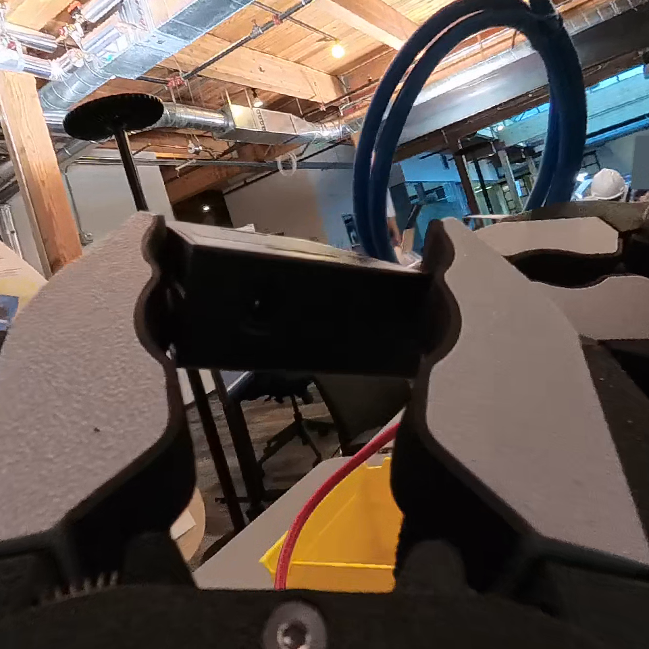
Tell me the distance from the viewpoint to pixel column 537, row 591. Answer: I'd say 7 centimetres.
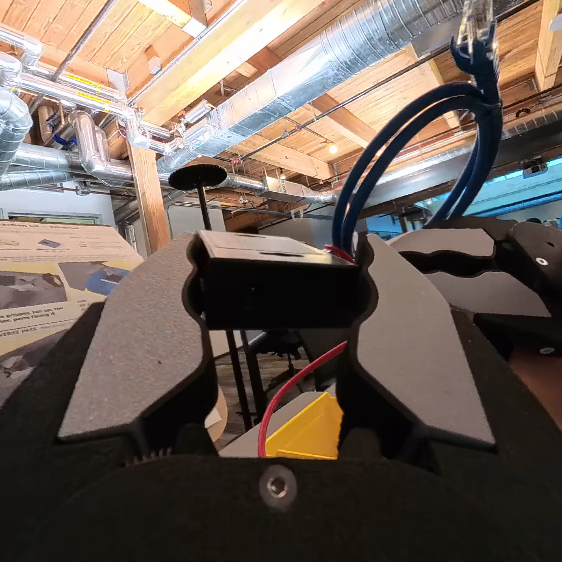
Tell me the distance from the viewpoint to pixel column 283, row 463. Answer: I'd say 5 centimetres.
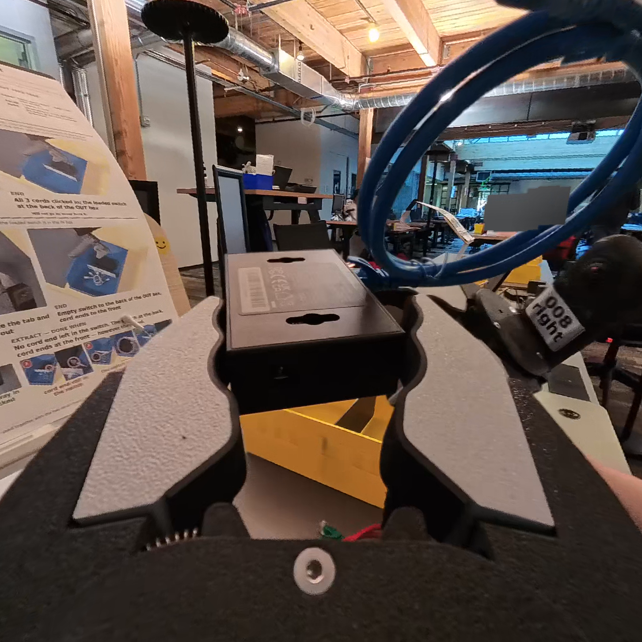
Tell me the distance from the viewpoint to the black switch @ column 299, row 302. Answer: I'd say 12 centimetres.
